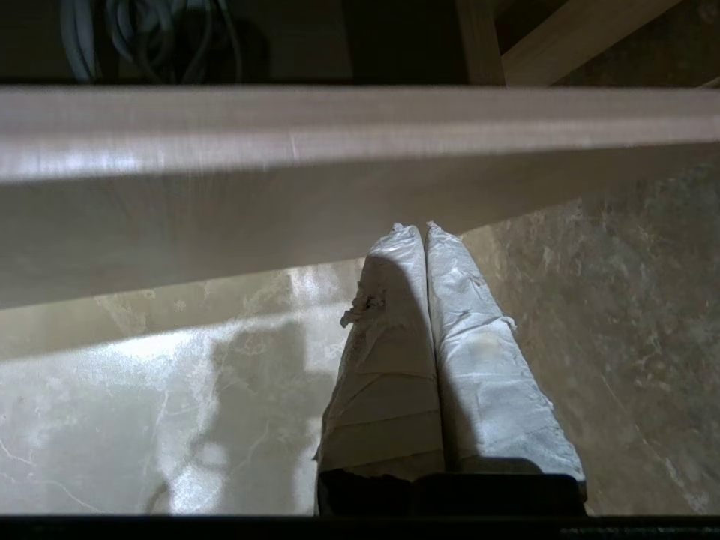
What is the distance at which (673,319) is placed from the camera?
0.838 ft

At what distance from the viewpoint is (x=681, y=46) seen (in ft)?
0.764

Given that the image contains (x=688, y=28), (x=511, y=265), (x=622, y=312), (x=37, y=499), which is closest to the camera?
(x=688, y=28)

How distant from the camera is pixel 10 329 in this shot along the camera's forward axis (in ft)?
1.631

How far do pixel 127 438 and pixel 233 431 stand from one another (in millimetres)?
107

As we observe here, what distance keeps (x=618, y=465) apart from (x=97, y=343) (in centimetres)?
48.7

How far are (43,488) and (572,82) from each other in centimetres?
57.2

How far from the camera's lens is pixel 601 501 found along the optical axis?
1.069 ft

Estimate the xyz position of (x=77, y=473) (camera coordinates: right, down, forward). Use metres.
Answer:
(-0.277, 0.200, 0.484)

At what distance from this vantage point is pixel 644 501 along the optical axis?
28.9cm

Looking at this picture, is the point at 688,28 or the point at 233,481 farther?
the point at 233,481

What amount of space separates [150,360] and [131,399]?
4.2 cm

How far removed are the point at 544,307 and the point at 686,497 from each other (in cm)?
14.3

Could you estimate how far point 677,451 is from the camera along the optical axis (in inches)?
10.37

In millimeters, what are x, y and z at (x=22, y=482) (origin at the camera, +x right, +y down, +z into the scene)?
(-319, 201, 467)

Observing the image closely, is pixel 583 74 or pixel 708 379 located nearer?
pixel 708 379

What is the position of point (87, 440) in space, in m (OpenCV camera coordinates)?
(-0.270, 0.170, 0.489)

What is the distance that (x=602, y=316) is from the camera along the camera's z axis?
0.993ft

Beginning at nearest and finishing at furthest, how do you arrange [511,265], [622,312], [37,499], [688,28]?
[688,28]
[622,312]
[511,265]
[37,499]

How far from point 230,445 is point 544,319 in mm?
374

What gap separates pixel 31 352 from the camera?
495 millimetres

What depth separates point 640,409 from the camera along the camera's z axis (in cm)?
28.4
